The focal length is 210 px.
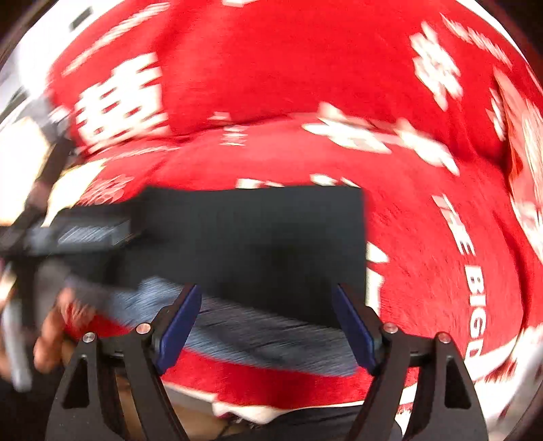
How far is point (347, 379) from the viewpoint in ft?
0.517

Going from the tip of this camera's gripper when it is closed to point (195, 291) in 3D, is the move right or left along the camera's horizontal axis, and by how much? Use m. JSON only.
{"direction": "left", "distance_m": 0.041}

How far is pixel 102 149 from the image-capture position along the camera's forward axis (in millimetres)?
552

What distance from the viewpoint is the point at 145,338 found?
66mm

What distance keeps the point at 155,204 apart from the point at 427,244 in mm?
380

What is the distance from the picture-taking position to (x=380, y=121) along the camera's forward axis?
39.5 centimetres

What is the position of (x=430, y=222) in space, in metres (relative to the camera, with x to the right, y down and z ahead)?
(0.231, -0.013, 0.229)

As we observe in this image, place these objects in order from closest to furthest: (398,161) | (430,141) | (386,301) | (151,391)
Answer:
(151,391) < (386,301) < (398,161) < (430,141)

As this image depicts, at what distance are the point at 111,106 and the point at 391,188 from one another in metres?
0.755

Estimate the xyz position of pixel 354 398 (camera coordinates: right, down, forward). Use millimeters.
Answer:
(90, 171, 147)

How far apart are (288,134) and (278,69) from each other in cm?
15.0

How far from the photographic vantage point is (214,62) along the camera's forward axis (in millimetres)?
344

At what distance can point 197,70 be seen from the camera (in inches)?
14.22

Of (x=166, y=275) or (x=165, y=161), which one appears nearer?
(x=166, y=275)

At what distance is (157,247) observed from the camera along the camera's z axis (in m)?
0.239

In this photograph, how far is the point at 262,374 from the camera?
177 millimetres

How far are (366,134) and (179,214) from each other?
417 millimetres

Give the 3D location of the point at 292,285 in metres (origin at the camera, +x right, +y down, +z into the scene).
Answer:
(0.025, 0.053, 0.197)

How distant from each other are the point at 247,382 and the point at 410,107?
1.930 feet

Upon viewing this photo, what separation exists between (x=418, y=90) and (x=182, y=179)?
54.4 cm

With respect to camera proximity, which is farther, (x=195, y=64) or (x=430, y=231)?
(x=195, y=64)

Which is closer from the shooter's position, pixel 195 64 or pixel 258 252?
pixel 258 252

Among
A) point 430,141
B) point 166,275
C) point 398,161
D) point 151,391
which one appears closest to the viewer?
point 151,391

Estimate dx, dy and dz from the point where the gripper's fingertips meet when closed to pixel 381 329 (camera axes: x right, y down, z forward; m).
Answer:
(0.046, 0.004, -0.059)

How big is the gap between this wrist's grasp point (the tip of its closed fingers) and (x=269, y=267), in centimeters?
8.1

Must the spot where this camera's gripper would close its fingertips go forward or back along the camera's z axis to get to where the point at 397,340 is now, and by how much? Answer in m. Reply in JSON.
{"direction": "back", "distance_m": 0.068}

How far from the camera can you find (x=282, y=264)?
8.25 inches
